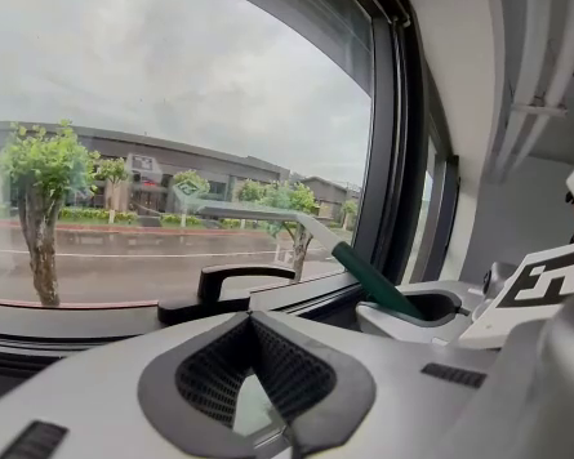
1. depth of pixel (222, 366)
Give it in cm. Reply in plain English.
As far as I can tell, pixel (222, 366) is 7.7cm from the camera.
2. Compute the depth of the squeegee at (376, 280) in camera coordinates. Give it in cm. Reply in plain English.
The distance between the lens and the squeegee at (376, 280) is 18.7cm.
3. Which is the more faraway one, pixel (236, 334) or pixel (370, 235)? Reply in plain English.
Of pixel (236, 334) and pixel (370, 235), the one with the larger depth is pixel (370, 235).
